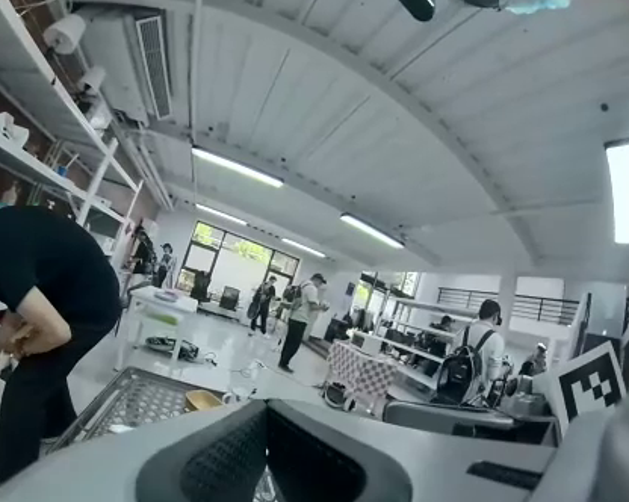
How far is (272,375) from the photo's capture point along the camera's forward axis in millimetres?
3000

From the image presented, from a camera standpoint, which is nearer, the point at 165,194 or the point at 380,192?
the point at 380,192

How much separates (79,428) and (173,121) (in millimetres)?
3493

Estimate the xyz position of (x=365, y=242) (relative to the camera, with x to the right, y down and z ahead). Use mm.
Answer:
(1138, -197, 5231)

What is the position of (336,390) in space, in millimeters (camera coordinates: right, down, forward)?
(380, 1956, 2893)

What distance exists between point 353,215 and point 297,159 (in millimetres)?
1116

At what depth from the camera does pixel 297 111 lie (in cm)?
221.6

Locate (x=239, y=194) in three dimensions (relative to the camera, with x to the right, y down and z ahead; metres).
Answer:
(-1.525, -1.227, 4.599)

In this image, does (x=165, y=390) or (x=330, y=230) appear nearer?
(x=165, y=390)

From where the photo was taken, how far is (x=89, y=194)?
132.5cm

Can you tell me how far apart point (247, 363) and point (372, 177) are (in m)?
3.219

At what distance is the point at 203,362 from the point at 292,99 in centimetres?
322.4

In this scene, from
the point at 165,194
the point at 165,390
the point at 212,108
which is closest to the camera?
the point at 165,390

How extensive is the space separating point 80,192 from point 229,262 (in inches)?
145.51

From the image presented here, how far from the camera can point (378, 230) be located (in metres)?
3.593

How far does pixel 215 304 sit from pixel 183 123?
3598mm

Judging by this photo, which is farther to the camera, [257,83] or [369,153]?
[369,153]

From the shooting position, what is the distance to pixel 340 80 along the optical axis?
177.6cm

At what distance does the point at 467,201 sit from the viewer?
9.120 feet

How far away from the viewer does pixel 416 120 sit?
1.908 meters

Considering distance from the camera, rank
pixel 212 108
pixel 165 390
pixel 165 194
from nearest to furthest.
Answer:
pixel 165 390
pixel 212 108
pixel 165 194

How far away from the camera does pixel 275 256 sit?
509.4cm

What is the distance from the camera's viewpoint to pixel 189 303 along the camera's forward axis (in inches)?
82.55
